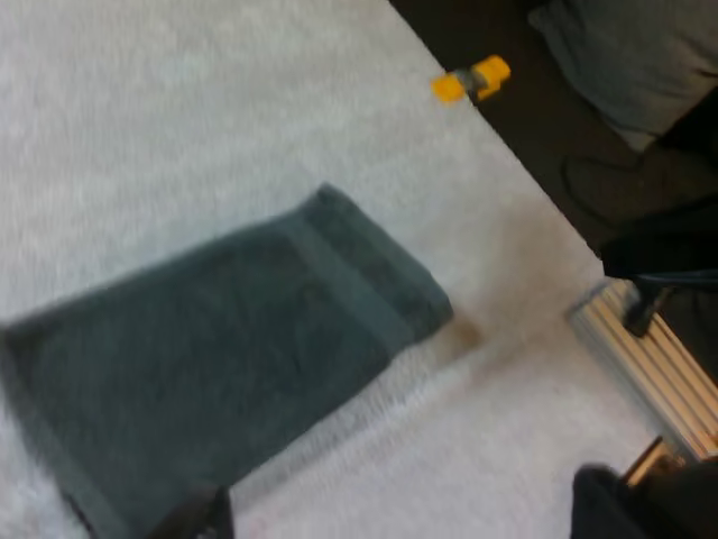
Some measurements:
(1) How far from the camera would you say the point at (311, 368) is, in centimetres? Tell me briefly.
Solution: The depth is 45.3 centimeters.
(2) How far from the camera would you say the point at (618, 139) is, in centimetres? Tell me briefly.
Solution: The depth is 117.7 centimeters.
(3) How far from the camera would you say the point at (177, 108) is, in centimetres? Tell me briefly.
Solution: The depth is 49.7 centimeters.
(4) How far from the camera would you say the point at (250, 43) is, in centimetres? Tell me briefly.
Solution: The depth is 55.7 centimeters.
